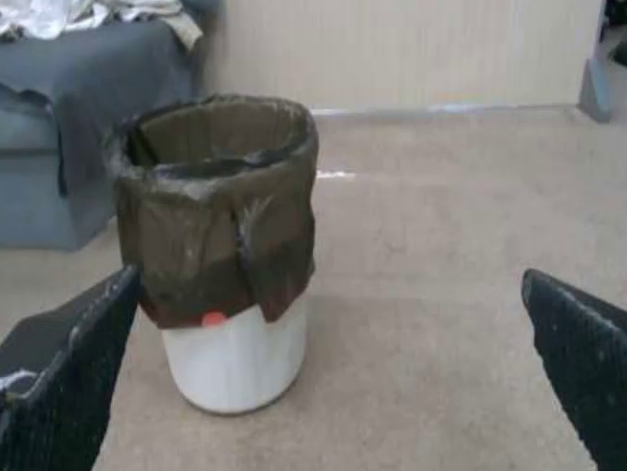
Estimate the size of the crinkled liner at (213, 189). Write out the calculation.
True size ≈ 26.0 cm
Endpoints: (208, 99), (222, 315)
Size in the image = √((222 - 208)² + (315 - 99)²) = 216 px
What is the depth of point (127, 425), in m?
0.57
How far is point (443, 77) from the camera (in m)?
1.40
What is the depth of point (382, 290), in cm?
76.2
